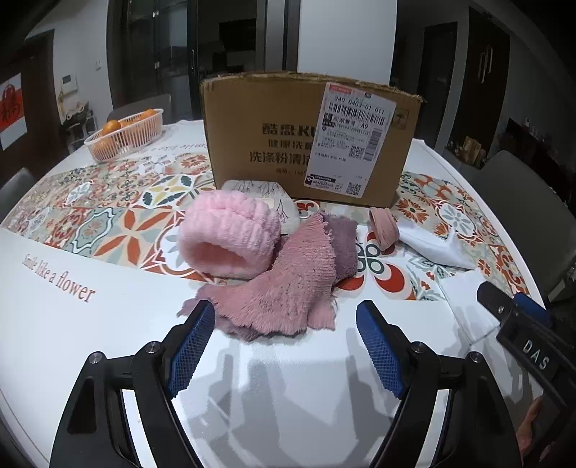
I need the depth offset of the spot at pixel x=195, y=65 relative to the spot at pixel x=182, y=160, please. Report lengths in centimetres.
73.6

dist the spot at pixel x=374, y=82 to the spot at pixel x=194, y=261? Report lengths in centimetres.
149.2

Need to know if the spot at pixel x=171, y=166 is further from the camera than the spot at pixel x=194, y=261. (Y/N)
Y

The spot at pixel x=374, y=82 — depth? Report lengths in centimetres.
103.4

Compute the depth of the spot at pixel x=437, y=309 in camera coordinates. Report lengths in centimetres.
16.9

Quick one: depth of the spot at pixel x=408, y=99? Report lengths in centimetres.
16.2

Q: distance between the spot at pixel x=437, y=309 and the spot at pixel x=195, y=65? Report lengths in centimetres.
182.7

